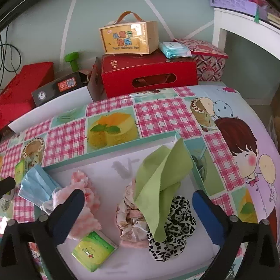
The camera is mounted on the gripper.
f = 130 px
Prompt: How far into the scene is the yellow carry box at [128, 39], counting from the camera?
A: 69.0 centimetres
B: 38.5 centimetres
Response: B

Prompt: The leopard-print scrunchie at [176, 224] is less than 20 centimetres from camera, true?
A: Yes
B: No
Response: A

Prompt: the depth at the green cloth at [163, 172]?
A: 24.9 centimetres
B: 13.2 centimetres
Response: B

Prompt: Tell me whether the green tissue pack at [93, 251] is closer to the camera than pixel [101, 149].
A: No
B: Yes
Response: B

